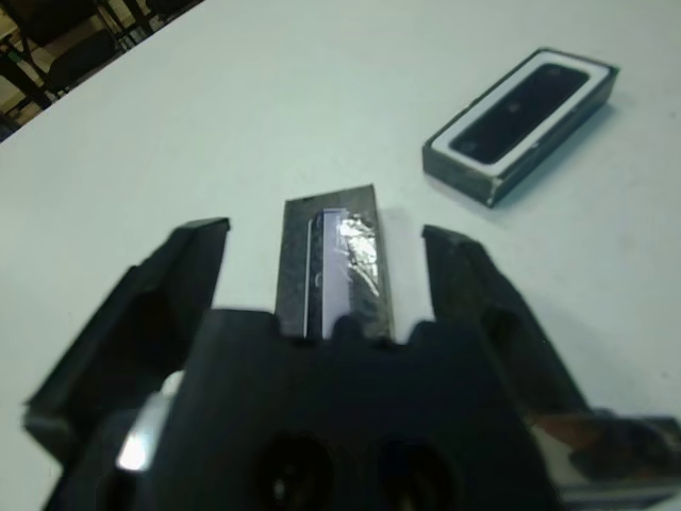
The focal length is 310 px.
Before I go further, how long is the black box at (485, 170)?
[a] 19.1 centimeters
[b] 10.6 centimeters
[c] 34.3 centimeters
[b] 10.6 centimeters
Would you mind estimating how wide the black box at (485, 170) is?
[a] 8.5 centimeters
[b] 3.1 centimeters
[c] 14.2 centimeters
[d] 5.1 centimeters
[d] 5.1 centimeters
